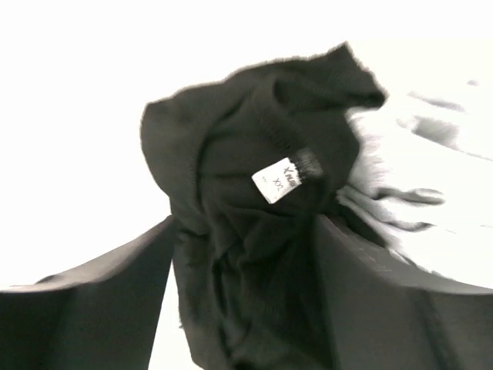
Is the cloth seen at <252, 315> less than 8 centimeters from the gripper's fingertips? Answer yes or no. yes
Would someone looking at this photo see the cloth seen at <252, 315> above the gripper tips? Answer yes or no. no
